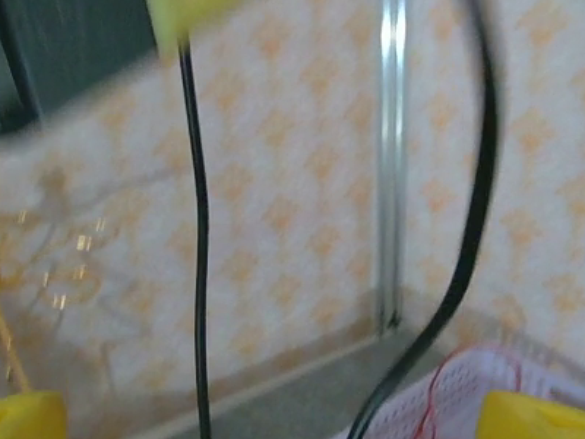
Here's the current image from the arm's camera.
> Camera distance of the surface at (429, 101)?
About 0.800 m
> What is the distance between the surface at (429, 101) and the surface at (506, 46), measured point to point?
About 0.147 m
> What is the direct line distance between the surface at (92, 141) and the surface at (161, 414)?
About 0.401 m
